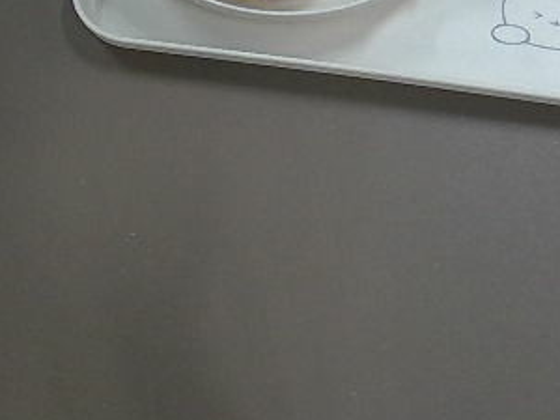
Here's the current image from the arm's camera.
I'd like to know the distance between pixel <114, 133> and pixel <159, 290>. (in cm)
8.3 cm
I'd like to know the distance between pixel <183, 223> and pixel <559, 251>. (in cm)
17.4 cm
I'd like to know the distance between pixel <366, 316> and pixel <348, 417>. (in cm)
4.5 cm
At what distance from the camera does pixel <559, 251> appear (cm)?
40.8 cm
what is distance of pixel <366, 316> to the camera
(in cm)
39.4 cm
